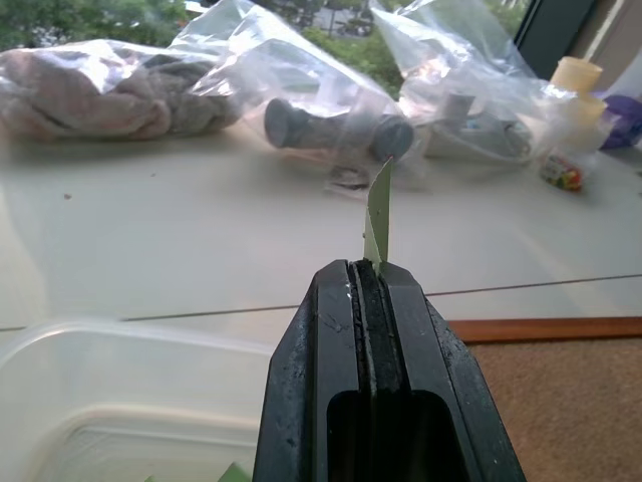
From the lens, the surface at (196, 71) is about 38.1 cm away.
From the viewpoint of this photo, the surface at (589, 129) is 48.6 cm away.
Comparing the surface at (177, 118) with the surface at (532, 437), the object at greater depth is the surface at (177, 118).
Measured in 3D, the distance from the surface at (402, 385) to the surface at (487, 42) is 48.3 cm.
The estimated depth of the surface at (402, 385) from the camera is 6.1 cm.
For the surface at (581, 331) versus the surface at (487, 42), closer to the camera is the surface at (581, 331).
